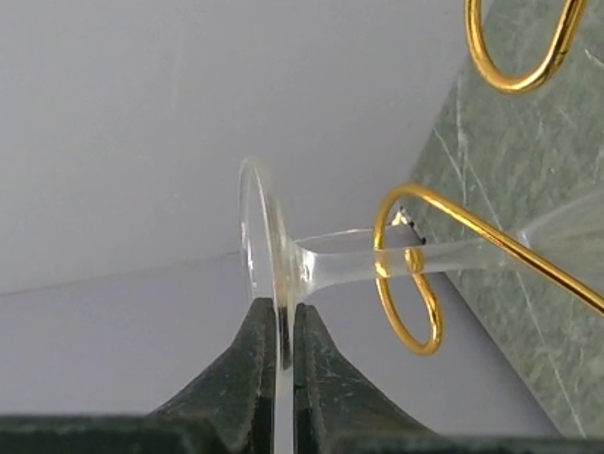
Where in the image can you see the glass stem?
(339, 263)

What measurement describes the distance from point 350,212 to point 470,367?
229mm

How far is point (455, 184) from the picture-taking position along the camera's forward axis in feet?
2.078

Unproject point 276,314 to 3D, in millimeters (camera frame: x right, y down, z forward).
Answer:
(-6, 20, 130)

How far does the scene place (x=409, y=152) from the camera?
0.674m

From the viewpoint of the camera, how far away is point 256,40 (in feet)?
1.590

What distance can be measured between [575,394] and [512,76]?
0.303m

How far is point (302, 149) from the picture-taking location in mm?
598

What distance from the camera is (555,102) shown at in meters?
0.507

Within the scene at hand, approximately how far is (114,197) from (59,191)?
0.165ft

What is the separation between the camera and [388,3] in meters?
0.513

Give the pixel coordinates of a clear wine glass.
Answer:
(267, 238)

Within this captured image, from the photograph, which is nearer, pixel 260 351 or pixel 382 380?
pixel 260 351

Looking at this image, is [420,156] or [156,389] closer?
[156,389]

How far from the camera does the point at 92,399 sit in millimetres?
496

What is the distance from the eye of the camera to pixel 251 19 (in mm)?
470

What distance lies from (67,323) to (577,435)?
0.494 m

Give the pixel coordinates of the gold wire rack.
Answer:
[518,250]

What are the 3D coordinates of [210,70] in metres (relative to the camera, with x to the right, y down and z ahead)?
(-0.078, -0.132, 0.487)

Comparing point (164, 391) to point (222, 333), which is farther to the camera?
point (222, 333)
